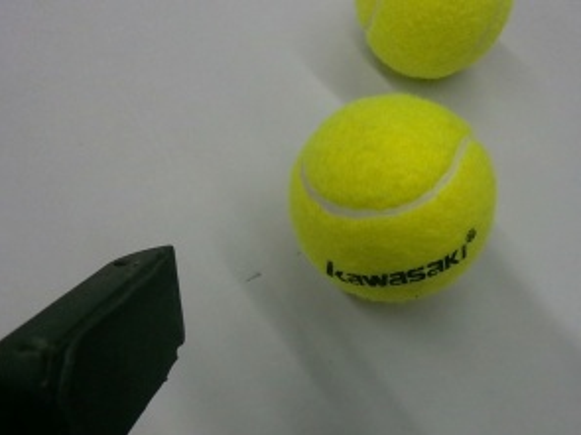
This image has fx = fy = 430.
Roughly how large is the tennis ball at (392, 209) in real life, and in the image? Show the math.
Actual size ≈ 6.0 cm
Edges: (392, 95), (392, 300)
Apparent size = 300 - 95 = 205 px
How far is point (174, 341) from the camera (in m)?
0.086
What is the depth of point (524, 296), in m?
0.174
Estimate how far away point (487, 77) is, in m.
0.219
